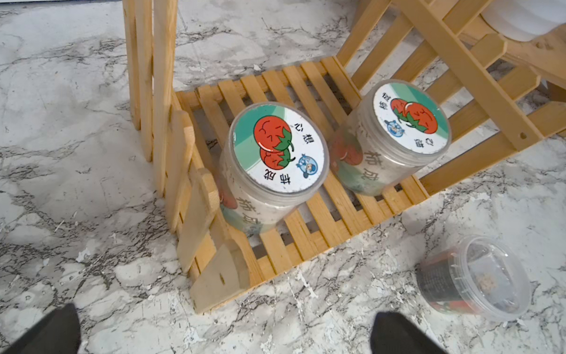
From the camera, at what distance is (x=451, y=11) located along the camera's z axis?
322 mm

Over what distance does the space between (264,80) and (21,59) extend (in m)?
0.29

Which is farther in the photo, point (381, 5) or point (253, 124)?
point (381, 5)

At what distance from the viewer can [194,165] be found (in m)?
0.18

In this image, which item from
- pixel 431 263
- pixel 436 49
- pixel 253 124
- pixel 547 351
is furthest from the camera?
pixel 547 351

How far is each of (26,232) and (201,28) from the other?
0.31 m

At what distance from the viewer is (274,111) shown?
263 millimetres

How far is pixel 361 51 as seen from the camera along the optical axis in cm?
51.0

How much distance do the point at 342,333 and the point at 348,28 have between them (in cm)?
41.5

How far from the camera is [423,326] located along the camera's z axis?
0.36 meters

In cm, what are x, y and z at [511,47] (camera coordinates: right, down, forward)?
(31.4, -17.5, 50.0)

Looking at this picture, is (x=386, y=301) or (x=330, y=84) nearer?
(x=386, y=301)

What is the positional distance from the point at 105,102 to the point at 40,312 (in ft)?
0.66

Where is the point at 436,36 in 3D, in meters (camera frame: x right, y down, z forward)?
(0.145, -0.129, 0.331)

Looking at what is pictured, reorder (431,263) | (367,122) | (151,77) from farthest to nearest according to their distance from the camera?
(431,263) → (367,122) → (151,77)

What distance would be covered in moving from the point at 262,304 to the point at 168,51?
23.3 centimetres

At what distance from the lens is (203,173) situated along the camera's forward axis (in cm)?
15.3

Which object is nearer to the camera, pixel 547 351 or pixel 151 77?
pixel 151 77

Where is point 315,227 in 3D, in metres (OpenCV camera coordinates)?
(0.030, 0.049, 0.355)

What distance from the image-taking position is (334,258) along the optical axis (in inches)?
13.88

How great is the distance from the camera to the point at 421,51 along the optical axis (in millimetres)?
353

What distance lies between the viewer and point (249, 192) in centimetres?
24.1

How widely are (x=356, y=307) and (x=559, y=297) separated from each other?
26.1 centimetres
